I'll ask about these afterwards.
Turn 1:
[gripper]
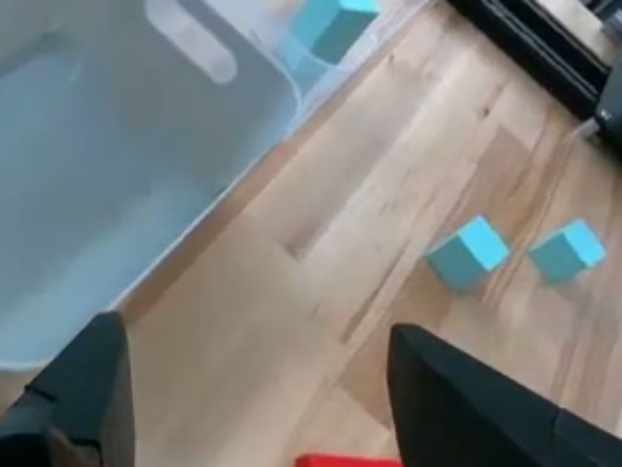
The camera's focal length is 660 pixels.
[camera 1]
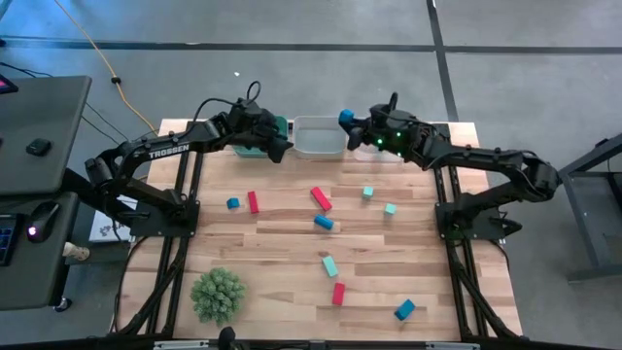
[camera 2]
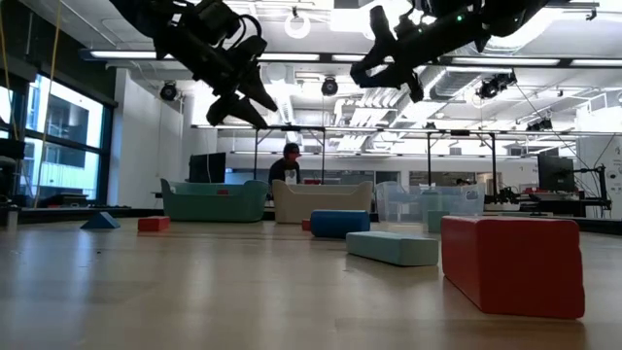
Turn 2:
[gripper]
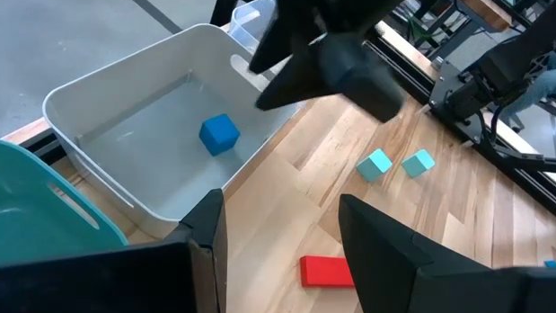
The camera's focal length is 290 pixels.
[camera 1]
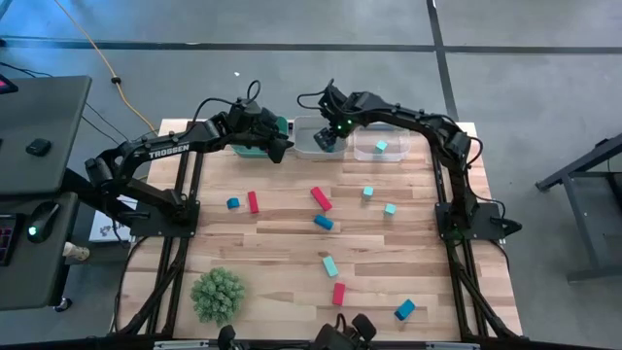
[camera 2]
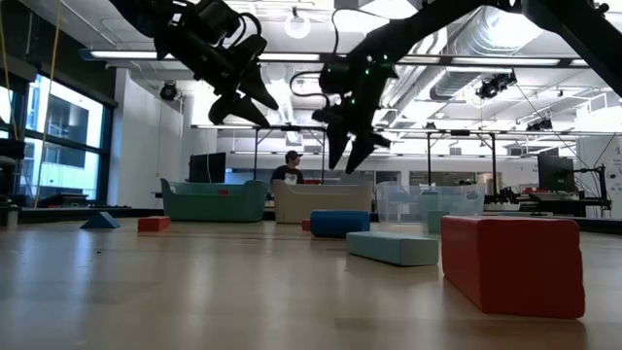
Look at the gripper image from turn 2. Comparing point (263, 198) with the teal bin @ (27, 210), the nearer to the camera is the teal bin @ (27, 210).
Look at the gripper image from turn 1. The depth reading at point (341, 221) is 39.6cm.
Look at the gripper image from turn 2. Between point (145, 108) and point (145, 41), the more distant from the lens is point (145, 41).
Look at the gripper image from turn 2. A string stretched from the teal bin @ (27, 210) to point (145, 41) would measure 146.4cm.
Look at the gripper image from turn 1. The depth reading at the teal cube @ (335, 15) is 39.5cm.
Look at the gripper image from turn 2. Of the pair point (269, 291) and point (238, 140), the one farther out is point (238, 140).
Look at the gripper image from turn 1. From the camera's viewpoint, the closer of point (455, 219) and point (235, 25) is point (235, 25).
